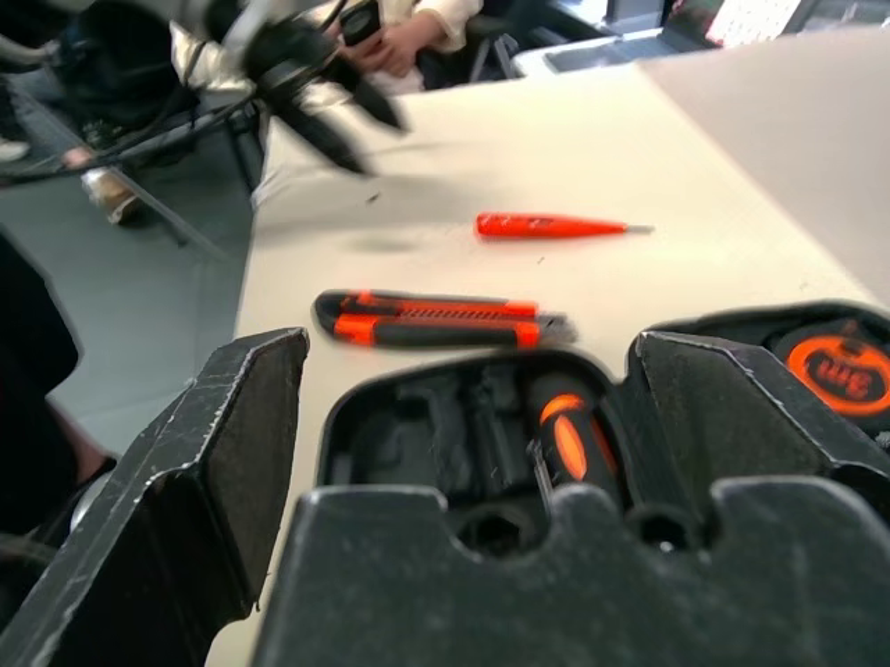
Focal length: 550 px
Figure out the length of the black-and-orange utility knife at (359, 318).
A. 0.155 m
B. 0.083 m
A
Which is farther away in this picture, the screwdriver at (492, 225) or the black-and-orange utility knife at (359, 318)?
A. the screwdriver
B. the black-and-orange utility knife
A
